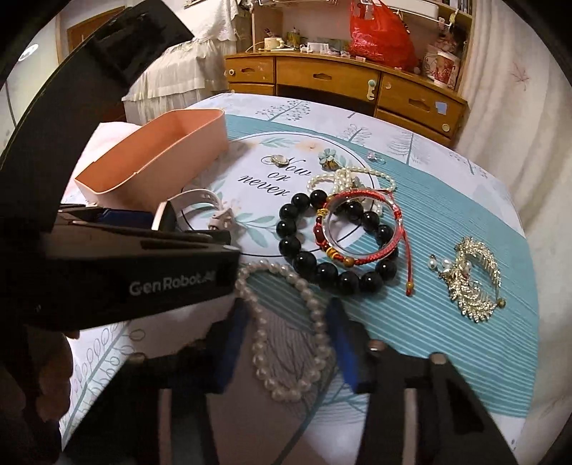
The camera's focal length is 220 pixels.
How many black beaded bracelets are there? One.
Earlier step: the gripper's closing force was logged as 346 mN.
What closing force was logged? The logged closing force was 346 mN.
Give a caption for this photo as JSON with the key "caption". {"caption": "A robot gripper over a patterned tablecloth with bracelets and other jewellery"}
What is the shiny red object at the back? It is a red plastic bag.
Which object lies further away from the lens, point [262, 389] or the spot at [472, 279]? The spot at [472, 279]
